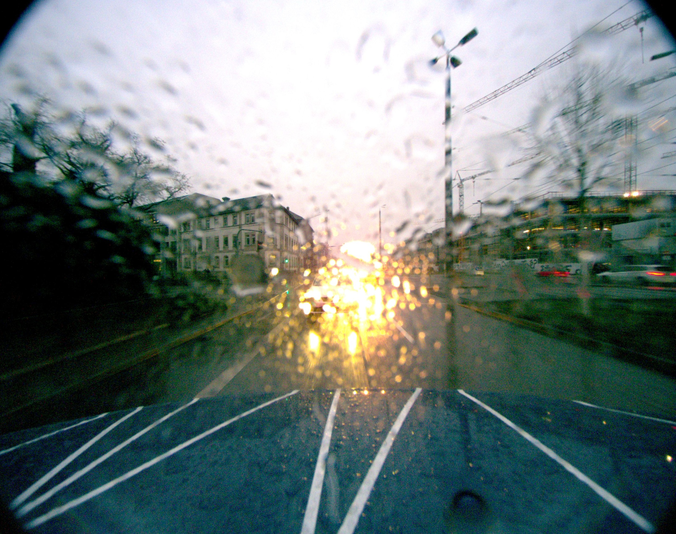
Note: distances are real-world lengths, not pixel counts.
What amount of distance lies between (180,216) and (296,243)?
89.7 ft

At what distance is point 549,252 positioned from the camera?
51.4 m

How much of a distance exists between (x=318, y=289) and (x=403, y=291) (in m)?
9.51

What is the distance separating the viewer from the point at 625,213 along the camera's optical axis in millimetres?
50622

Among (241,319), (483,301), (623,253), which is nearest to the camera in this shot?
(241,319)

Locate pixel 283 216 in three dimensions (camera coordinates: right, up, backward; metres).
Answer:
(-9.99, 9.37, -42.12)

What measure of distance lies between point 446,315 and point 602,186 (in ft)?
16.7

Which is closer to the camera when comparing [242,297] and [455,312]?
[455,312]

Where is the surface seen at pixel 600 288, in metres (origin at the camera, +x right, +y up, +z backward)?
(15.88, -1.14, -14.42)

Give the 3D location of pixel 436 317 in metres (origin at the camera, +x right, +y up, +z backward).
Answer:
(3.14, -1.54, -7.69)

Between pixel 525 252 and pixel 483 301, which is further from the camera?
pixel 525 252

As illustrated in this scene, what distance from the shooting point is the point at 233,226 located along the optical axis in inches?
1724

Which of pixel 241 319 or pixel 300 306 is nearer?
pixel 241 319

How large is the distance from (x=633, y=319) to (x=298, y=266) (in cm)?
5321

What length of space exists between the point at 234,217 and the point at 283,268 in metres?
13.4

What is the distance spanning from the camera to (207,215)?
46.4 m

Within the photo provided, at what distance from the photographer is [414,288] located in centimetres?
1668

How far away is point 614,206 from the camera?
5577cm

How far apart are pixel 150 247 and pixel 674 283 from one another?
1237 inches

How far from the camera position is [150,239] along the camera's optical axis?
262 inches

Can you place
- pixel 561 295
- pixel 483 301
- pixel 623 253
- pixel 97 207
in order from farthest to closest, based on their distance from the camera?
1. pixel 623 253
2. pixel 561 295
3. pixel 483 301
4. pixel 97 207

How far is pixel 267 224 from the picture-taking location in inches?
1608

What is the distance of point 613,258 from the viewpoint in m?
41.7
